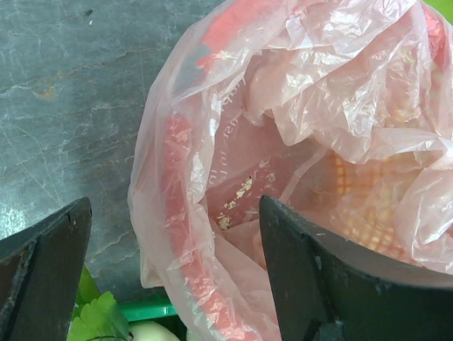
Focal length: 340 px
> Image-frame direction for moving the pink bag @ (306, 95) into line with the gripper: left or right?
left
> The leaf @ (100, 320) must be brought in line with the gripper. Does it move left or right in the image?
right
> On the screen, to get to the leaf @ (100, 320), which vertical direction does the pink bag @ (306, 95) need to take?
down
